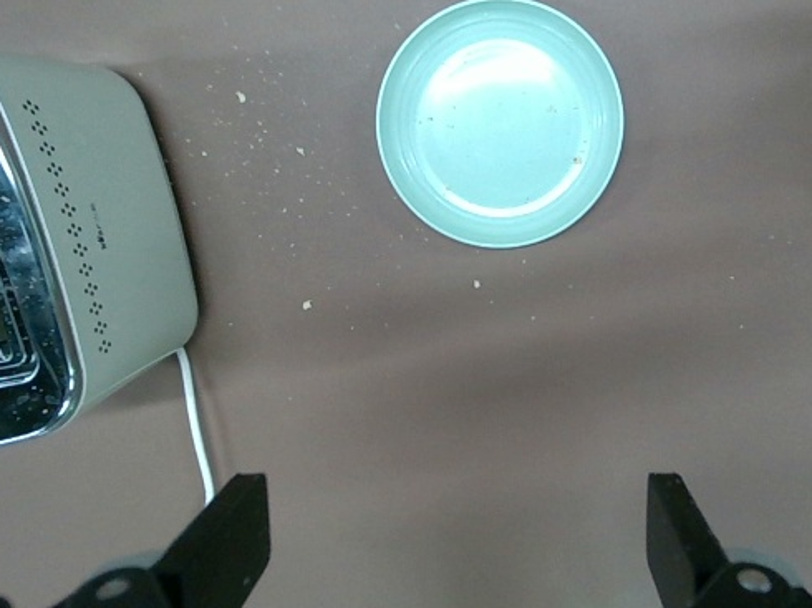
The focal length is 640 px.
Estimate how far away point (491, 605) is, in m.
0.618
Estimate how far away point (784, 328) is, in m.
0.565
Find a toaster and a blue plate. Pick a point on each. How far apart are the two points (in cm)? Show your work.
Toaster: at (82, 295), depth ≈ 40.4 cm
Blue plate: at (501, 113), depth ≈ 53.0 cm
Offset in the image plane ≈ 30.1 cm
Depth offset = 53.0 - 40.4 = 12.6 cm
Distance = √(offset in the image plane² + depth offset²) = √(30.1² + 12.6²) = 32.6 cm
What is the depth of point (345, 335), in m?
0.570
